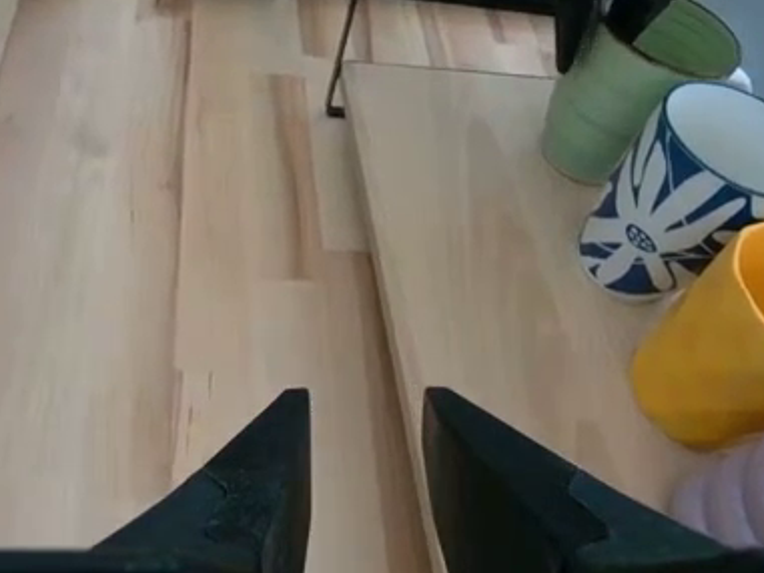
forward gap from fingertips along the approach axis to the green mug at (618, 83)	29.4 cm
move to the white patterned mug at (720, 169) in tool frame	right 18.6 cm, then up 0.6 cm, then forward 21.9 cm
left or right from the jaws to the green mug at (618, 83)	right
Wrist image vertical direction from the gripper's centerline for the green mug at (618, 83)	up
